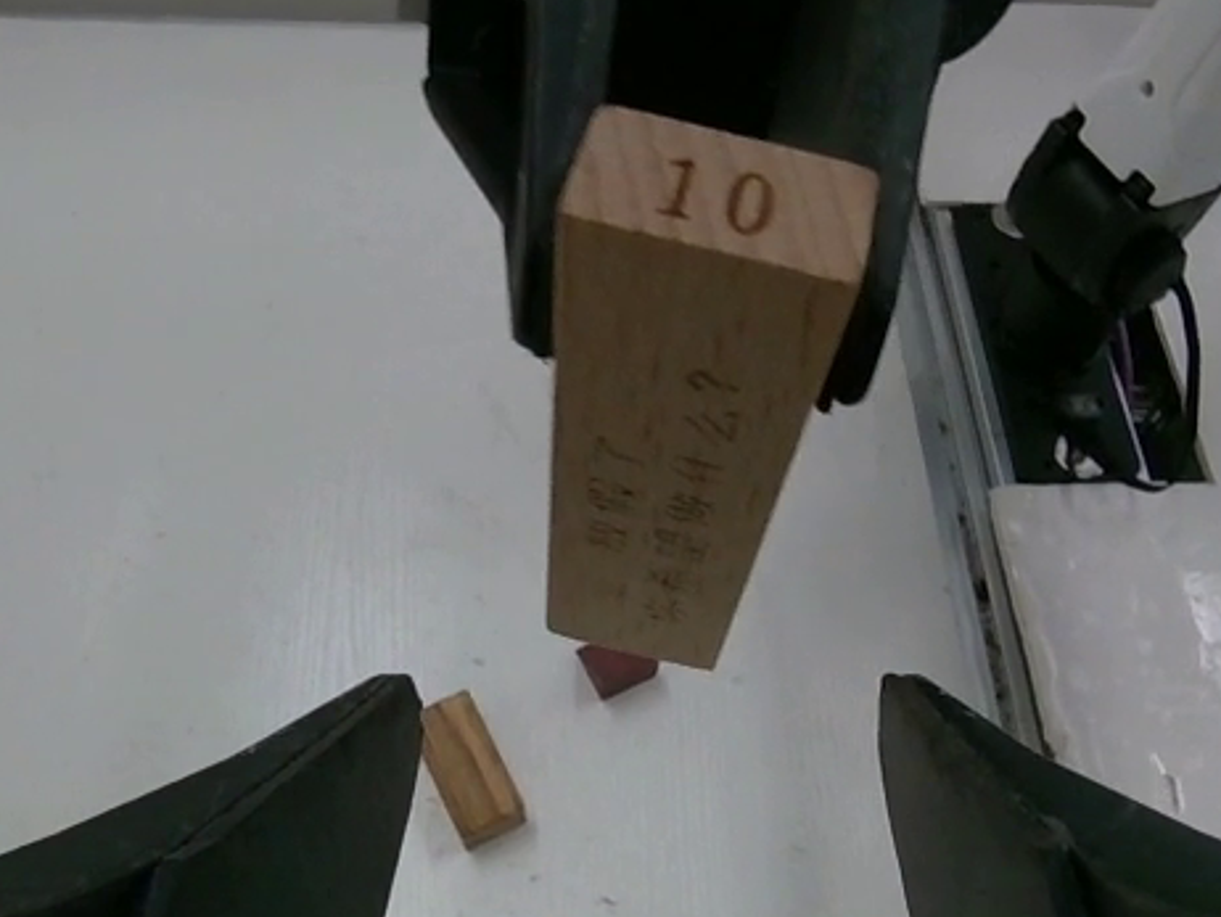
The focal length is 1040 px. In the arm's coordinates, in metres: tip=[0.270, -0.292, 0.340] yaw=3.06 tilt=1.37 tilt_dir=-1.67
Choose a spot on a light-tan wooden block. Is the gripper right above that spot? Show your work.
Light-tan wooden block: pixel (712, 252)
Spot straight below the gripper: (641, 697)
Offset right in the image ≈ 0.003 m
Offset up in the image ≈ 0.006 m
Image right, in the arm's axes = (cos(yaw), sin(yaw)) = (cos(3.06), sin(3.06)) = (-0.997, 0.082)
Image up, in the arm's axes = (-sin(yaw), cos(yaw)) = (-0.082, -0.997)
Move = offset right × image right + offset up × image up = 0.003 × (-0.997, 0.082) + 0.006 × (-0.082, -0.997) = (-0.003, -0.006) m
Target = tip + move = (0.270, -0.292) + (-0.003, -0.006) = (0.267, -0.298) m
Length of the move = √((-0.003)² + (-0.006)²) = 0.007 m
Lined up (within 0.02 m)? 0.007 < 0.02, so yes
